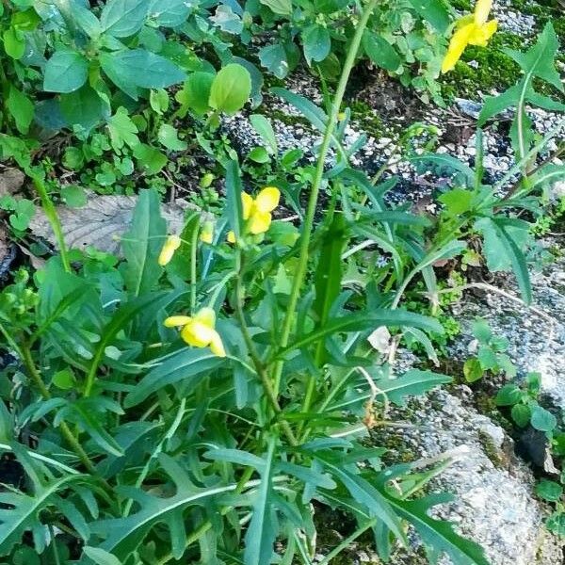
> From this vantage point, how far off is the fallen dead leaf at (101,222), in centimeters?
Depth: 78.5 centimeters.
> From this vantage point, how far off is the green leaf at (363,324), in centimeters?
Depth: 52.2 centimeters.
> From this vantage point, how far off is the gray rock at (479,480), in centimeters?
Depth: 67.8 centimeters.
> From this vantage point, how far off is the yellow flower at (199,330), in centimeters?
Depth: 47.0 centimeters.
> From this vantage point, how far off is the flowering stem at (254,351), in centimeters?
Depth: 51.0 centimeters.
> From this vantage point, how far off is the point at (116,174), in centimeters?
Depth: 80.6 centimeters.
